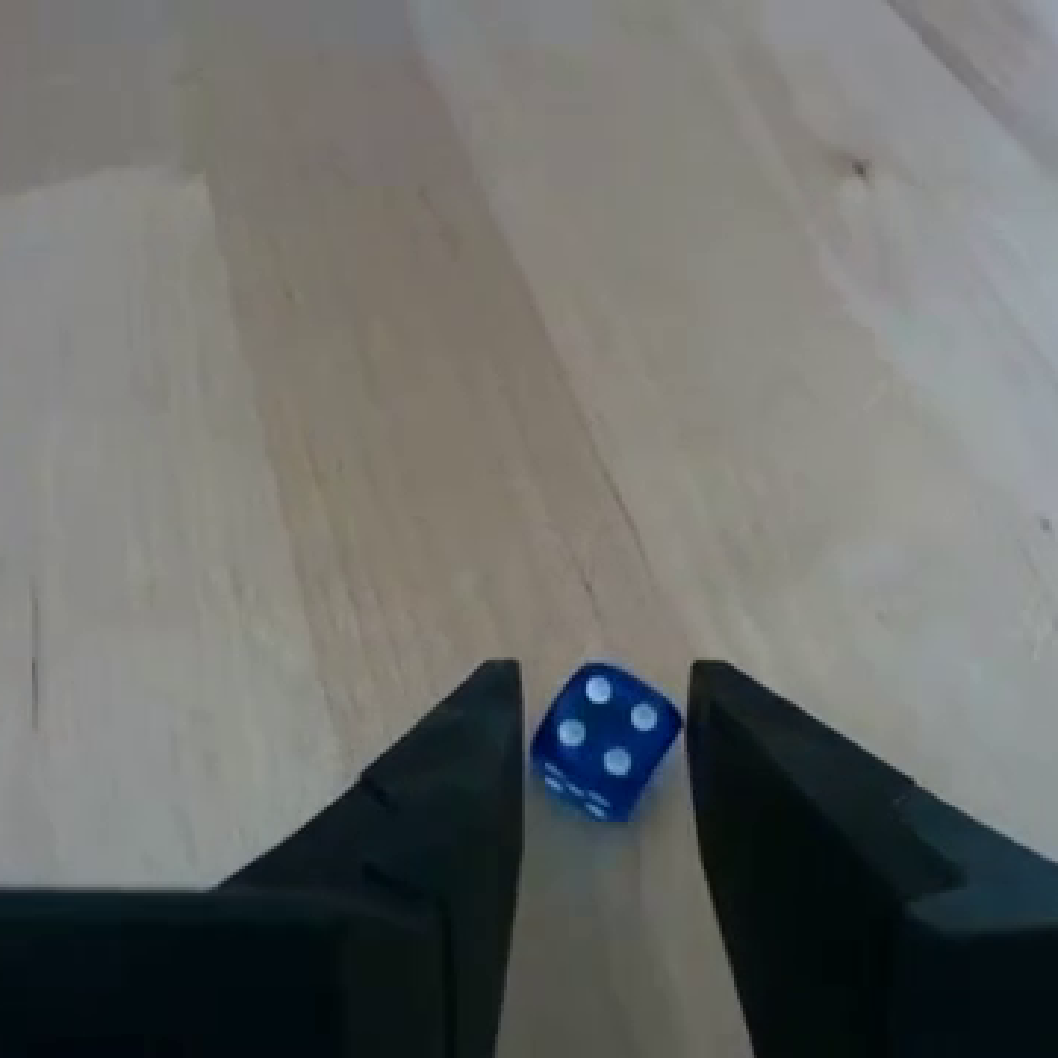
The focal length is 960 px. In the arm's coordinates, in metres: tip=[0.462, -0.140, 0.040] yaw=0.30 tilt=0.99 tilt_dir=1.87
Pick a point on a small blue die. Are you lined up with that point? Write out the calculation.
Small blue die: at (611, 723)
Where the gripper would land if lowered straight down: (593, 717)
Gap right in the image ≈ 0.003 m
Gap up in the image ≈ -0.001 m
Image right, in the arm's axes = (cos(yaw), sin(yaw)) = (cos(0.30), sin(0.30)) = (0.955, 0.296)
Image up, in the arm's axes = (-sin(yaw), cos(yaw)) = (-0.296, 0.955)
Move = gap right × image right + gap up × image up = 0.003 × (0.955, 0.296) + (-0.001) × (-0.296, 0.955) = (0.003, 0.000) m
New position = tip + move = (0.462, -0.140) + (0.003, 0.000) = (0.465, -0.140) m
Distance to move = √(0.003² + 0.000²) = 0.003 m
Lined up (within 0.02 m)? 0.003 < 0.02, so yes
